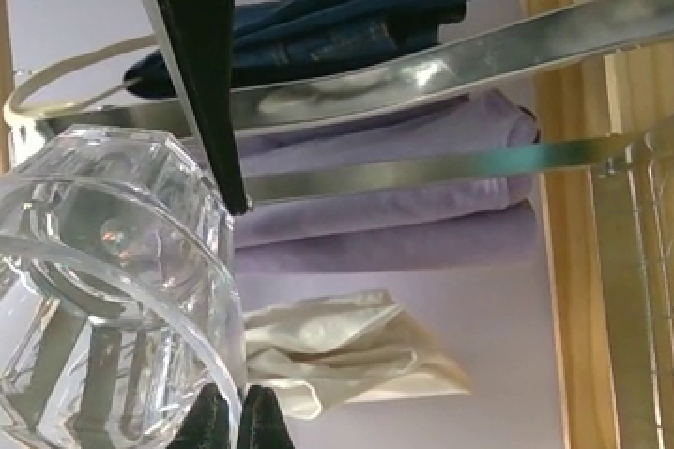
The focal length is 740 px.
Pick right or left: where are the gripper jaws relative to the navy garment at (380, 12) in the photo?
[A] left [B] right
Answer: A
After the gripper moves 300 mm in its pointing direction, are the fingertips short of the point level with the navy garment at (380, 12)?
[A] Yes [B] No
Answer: A
